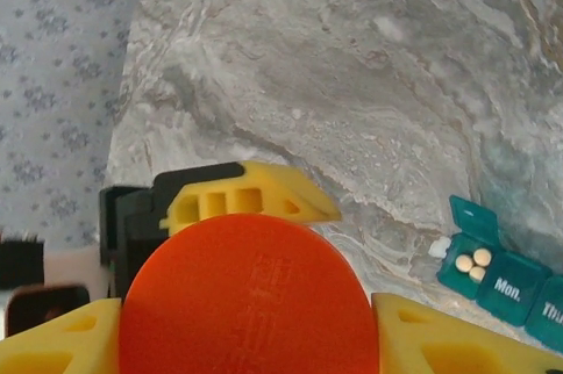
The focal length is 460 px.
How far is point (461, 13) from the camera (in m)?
0.328
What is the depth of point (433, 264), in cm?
33.2
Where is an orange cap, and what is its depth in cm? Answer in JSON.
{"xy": [247, 322], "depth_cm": 8.1}
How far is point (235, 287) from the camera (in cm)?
8.2
